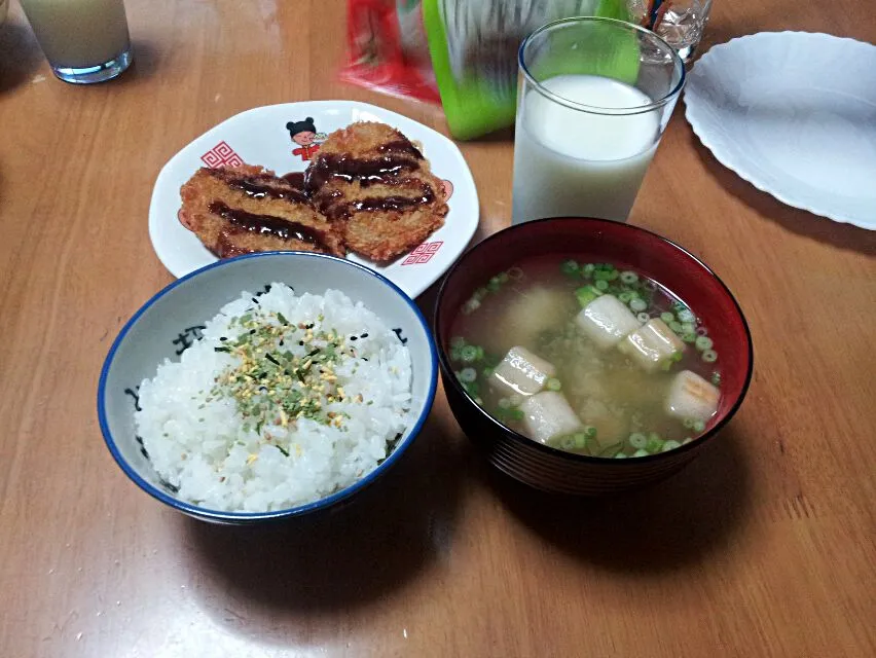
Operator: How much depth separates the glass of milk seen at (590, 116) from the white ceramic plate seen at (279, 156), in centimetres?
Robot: 9.1
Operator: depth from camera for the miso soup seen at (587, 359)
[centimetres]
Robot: 35.3
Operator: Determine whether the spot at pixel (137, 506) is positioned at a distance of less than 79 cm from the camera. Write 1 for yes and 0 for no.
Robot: 1
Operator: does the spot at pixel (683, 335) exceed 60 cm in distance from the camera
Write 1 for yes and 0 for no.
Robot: 0
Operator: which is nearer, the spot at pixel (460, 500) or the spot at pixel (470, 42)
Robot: spot at pixel (460, 500)
